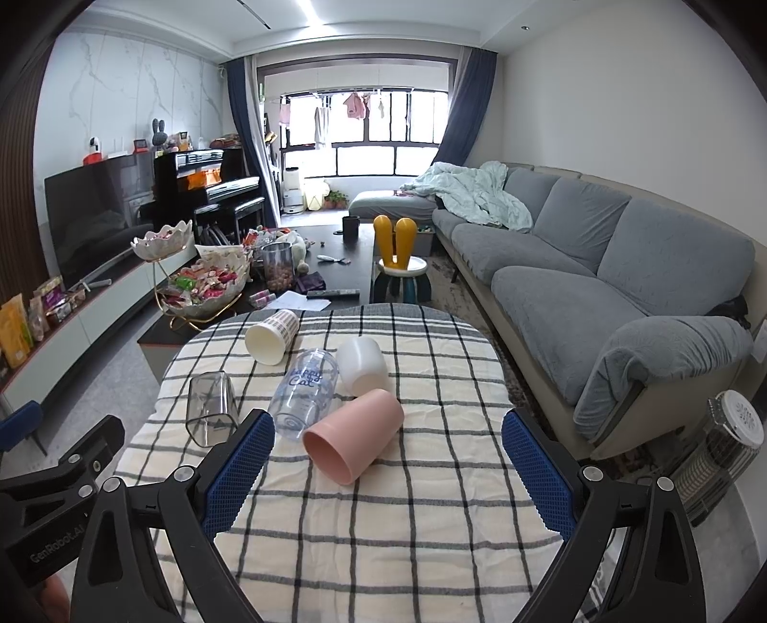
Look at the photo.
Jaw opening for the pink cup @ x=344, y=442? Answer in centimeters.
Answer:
That'd be about 6.7 centimeters.
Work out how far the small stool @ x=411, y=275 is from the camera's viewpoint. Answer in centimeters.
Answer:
152.8 centimeters.
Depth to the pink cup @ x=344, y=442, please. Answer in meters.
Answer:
The camera is 0.279 meters from the pink cup @ x=344, y=442.
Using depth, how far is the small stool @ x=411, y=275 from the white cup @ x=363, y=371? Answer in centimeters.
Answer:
The distance is about 119.3 centimeters.
